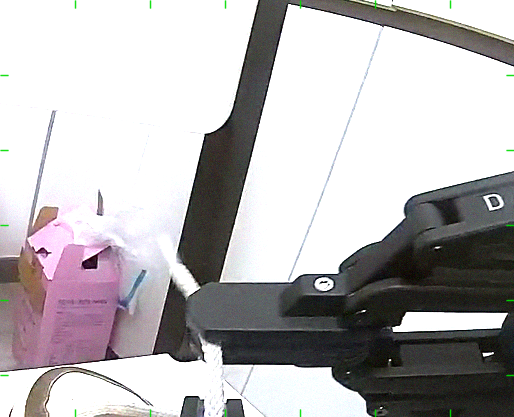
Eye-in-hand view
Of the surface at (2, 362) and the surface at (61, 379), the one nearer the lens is the surface at (61, 379).
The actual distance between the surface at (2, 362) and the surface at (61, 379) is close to 78.9 cm.
